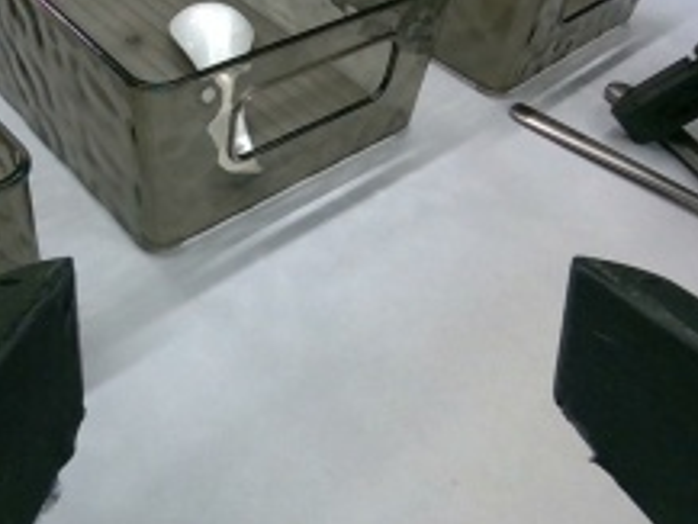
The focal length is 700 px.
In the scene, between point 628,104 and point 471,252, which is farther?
point 628,104

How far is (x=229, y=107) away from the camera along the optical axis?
9.04 inches

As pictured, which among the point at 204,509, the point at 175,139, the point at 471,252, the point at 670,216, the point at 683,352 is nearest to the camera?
the point at 683,352

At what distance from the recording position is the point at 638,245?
0.314 m

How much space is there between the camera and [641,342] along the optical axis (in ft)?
0.286

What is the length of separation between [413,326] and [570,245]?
88 mm

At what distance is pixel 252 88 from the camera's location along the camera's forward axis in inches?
9.16

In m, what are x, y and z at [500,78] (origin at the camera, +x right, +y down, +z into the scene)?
(0.075, -0.093, 0.363)

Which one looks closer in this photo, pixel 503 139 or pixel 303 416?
pixel 303 416

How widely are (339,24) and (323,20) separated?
113mm

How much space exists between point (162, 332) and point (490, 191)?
162mm

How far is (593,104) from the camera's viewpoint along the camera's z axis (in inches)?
15.07

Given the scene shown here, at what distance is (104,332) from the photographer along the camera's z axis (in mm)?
232

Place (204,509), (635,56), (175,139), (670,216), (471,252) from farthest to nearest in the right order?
(635,56) → (670,216) → (471,252) → (175,139) → (204,509)

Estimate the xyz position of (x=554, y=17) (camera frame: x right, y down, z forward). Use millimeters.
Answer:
(100, -121, 355)

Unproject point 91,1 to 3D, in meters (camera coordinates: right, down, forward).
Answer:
(-0.140, -0.142, 0.363)

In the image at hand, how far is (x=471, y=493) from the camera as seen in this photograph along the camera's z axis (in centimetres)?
22.2

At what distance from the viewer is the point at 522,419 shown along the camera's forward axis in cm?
24.4

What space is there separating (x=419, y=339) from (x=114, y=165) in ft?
0.415

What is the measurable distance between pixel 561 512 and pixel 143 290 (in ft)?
0.512

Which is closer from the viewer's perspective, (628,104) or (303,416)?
(303,416)

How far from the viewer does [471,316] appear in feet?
0.884

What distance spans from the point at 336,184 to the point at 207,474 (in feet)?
0.466
